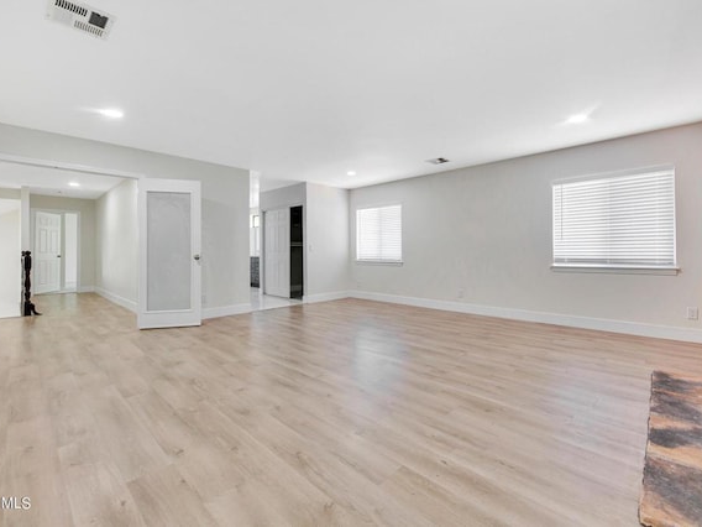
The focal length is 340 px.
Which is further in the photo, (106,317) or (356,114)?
(106,317)

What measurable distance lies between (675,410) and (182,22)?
13.1ft

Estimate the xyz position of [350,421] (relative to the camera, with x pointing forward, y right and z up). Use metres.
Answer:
(2.08, -0.01, -0.96)

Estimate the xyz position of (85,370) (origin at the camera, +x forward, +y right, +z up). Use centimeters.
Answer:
(291, -233, -94)

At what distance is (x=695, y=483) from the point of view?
1.57 meters

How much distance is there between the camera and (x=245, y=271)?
5.83 m

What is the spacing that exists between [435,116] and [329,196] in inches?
156

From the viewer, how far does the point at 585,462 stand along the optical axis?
1.72 meters

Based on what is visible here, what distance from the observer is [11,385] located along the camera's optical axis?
2545 millimetres

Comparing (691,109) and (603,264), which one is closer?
(691,109)

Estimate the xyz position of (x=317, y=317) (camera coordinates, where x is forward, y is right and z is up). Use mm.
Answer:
(5388, -547, -851)

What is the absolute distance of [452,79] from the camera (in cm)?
286

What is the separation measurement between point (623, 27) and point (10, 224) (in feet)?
37.5

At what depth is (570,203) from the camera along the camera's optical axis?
4808 millimetres

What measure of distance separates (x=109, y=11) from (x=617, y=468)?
365 centimetres

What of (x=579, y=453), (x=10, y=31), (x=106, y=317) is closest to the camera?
(x=579, y=453)

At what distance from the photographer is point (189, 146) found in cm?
452

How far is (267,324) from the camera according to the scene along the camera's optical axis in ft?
15.9

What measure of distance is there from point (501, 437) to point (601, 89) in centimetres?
305

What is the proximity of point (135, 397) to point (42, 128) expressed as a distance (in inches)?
136

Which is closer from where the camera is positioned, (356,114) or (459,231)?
(356,114)

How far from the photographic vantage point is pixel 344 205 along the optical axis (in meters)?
7.65

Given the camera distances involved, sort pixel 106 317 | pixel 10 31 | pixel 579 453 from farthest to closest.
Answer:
pixel 106 317 → pixel 10 31 → pixel 579 453
